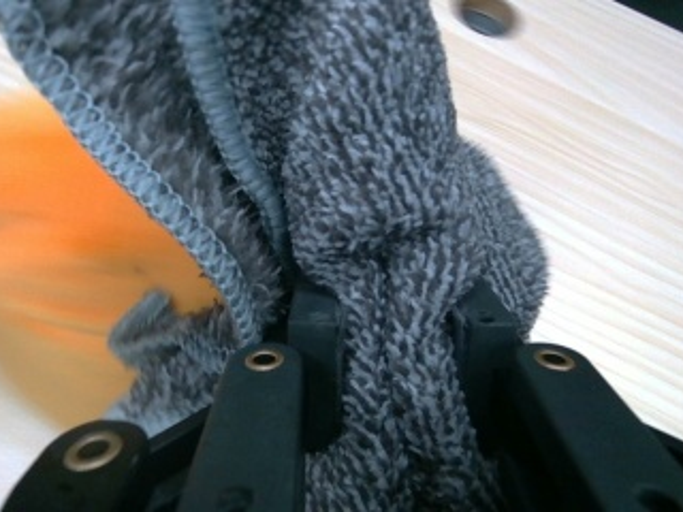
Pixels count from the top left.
- Measure how far the spot at (329, 86) and the spot at (308, 144) are from each other. I need it in inches.
- 0.4 in.
- depth of the spot at (11, 99)
I need it in inches.
- 9.7 in.
- So how far away from us is the spot at (231, 180) in this picture? I need it in inches.
- 3.5 in.
- Say the depth of the spot at (329, 86). I need it in inches.
- 3.0 in.
- Please report the distance between the lens and the spot at (308, 144). I need it in inches.
- 3.1 in.
- Report the depth value at the spot at (374, 73). I need it in inches.
- 2.9 in.
- Relative to the camera, is the spot at (137, 235) nearer than the spot at (643, 118)? Return a boolean.
- True
- dist the spot at (11, 99) to the spot at (231, 180)? I need it in inches.
- 9.2 in.
